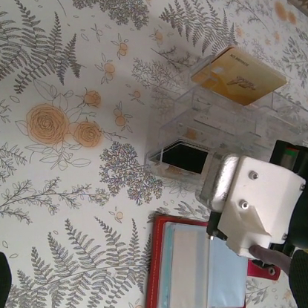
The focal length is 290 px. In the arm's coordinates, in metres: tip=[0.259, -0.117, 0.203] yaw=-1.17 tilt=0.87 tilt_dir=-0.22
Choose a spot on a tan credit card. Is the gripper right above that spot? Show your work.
Tan credit card: pixel (238, 75)
Going straight down, the gripper lands at: (22, 240)
Offset right in the image ≈ 0.161 m
Offset up in the image ≈ 0.150 m
Image right, in the arm's axes = (cos(yaw), sin(yaw)) = (cos(-1.17), sin(-1.17)) = (0.390, -0.921)
Image up, in the arm's axes = (-sin(yaw), cos(yaw)) = (0.921, 0.390)
Move = offset right × image right + offset up × image up = 0.161 × (0.390, -0.921) + 0.150 × (0.921, 0.390) = (0.201, -0.090) m
Goal = tip + move = (0.259, -0.117) + (0.201, -0.090) = (0.460, -0.207) m
Length of the move = √(0.201² + (-0.090)²) = 0.220 m
Lined up (within 0.02 m)? 0.220 ≥ 0.02, so no
